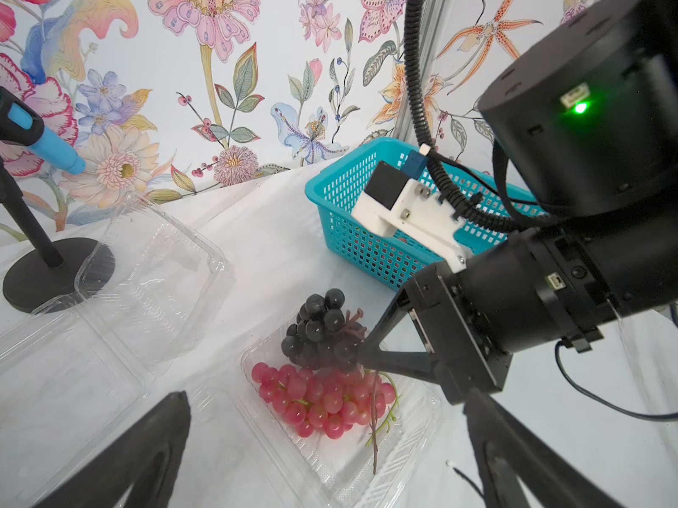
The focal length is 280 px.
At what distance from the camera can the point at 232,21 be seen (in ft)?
1.335

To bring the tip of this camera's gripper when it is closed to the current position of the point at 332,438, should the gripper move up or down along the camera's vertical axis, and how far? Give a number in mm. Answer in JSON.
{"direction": "down", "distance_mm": 114}

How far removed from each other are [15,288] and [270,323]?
0.991 ft

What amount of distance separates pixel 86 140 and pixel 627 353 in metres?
0.793

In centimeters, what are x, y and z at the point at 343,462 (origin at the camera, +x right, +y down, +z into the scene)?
(0.3, 18.3, 27.3)

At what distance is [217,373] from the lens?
30.8 centimetres

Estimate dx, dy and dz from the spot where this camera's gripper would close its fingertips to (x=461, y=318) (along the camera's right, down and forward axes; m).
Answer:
(0.065, -0.018, 0.051)

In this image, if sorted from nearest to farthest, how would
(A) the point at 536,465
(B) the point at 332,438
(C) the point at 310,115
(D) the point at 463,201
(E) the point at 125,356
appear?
(A) the point at 536,465, (D) the point at 463,201, (B) the point at 332,438, (E) the point at 125,356, (C) the point at 310,115

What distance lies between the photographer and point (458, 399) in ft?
0.496

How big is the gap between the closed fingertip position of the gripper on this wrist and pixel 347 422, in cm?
20.4

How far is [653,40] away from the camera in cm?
8.8

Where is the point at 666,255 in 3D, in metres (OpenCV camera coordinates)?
(0.126, 0.000, 0.114)

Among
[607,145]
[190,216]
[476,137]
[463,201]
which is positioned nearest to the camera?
[607,145]

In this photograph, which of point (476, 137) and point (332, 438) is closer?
point (332, 438)

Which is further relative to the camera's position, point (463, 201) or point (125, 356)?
point (125, 356)

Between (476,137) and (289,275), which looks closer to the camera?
(289,275)

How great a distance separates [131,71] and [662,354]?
811 millimetres

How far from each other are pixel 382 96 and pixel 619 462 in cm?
70.3

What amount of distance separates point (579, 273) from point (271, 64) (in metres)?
0.517

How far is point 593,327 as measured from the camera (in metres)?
0.140

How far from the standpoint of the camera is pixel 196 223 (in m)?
0.462

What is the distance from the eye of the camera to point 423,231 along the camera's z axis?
20.1 centimetres

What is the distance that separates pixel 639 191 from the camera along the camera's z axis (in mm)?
104

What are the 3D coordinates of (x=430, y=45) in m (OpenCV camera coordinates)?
(0.209, -0.450, 0.654)

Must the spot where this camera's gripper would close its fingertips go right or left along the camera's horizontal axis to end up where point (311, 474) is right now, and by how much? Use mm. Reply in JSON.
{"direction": "left", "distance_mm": 22}

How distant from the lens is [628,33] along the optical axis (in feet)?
0.287

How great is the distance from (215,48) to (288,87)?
0.464ft
